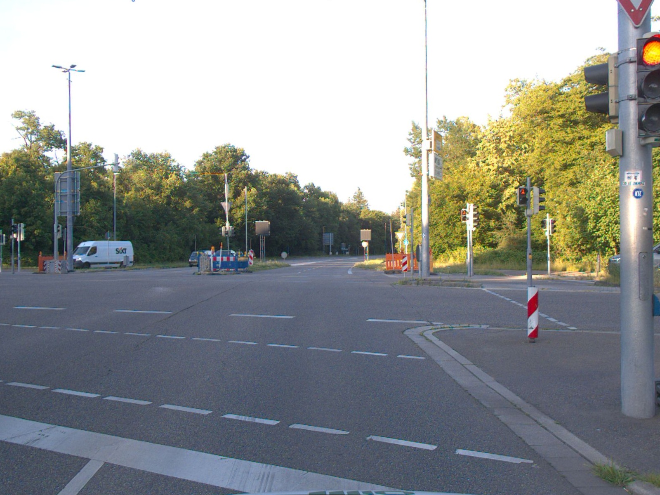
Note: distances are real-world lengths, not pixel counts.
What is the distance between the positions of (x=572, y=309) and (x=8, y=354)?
36.6 feet

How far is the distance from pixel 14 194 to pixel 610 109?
67619 mm

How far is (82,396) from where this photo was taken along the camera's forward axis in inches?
265

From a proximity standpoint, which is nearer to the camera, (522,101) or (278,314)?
(278,314)

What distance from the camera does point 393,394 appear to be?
678 centimetres

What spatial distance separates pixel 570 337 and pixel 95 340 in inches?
299

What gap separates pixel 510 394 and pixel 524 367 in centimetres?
132

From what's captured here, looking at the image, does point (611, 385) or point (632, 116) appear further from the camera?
point (611, 385)

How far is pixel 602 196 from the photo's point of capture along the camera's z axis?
4227cm

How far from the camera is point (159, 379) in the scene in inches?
295

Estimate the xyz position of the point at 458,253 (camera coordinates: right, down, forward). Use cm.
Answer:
(1074, 46, 5587)

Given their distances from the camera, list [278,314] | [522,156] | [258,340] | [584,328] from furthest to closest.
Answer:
[522,156] > [278,314] > [584,328] > [258,340]

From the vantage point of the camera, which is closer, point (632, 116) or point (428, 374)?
point (632, 116)

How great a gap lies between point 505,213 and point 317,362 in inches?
2276

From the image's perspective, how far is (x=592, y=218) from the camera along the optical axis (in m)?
42.9

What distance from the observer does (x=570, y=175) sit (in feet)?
164

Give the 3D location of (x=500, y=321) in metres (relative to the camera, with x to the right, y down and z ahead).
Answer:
(3.26, 1.35, 12.74)

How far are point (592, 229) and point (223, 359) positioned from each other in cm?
3913

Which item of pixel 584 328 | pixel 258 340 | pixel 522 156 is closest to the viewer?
pixel 258 340

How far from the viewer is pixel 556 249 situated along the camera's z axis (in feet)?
158

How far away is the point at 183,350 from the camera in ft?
31.5

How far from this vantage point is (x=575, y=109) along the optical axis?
52606 mm

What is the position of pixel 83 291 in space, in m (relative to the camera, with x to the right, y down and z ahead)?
(-8.15, 1.40, 21.99)
